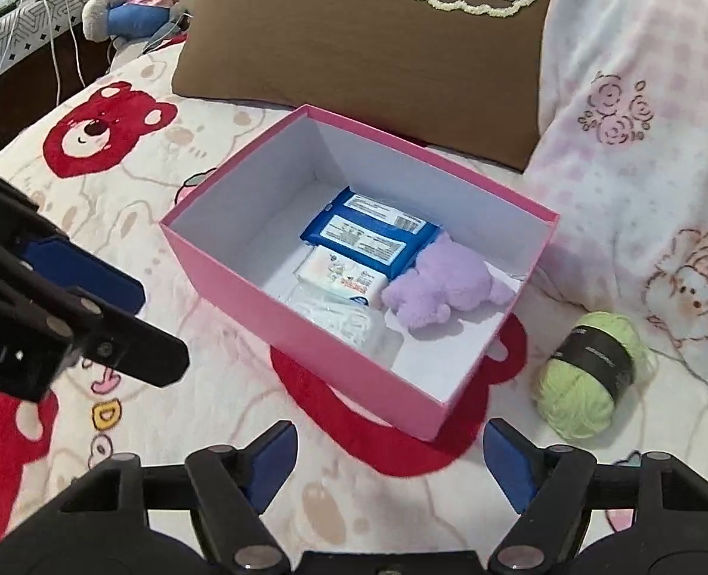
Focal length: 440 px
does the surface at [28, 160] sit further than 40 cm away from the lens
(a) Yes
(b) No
(a) Yes
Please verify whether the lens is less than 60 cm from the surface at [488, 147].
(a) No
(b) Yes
(b) Yes
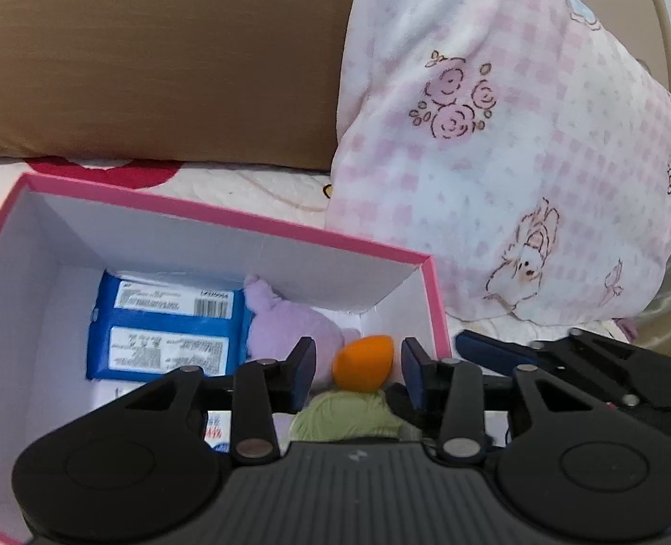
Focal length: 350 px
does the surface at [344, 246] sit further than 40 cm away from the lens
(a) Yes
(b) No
(b) No
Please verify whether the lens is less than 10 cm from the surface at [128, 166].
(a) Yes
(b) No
(b) No
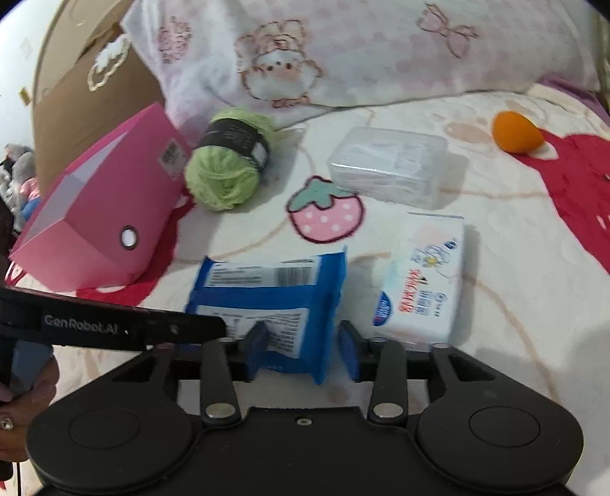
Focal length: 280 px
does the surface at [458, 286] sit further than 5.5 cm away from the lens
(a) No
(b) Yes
(b) Yes
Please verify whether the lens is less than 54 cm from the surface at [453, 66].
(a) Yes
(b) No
(a) Yes
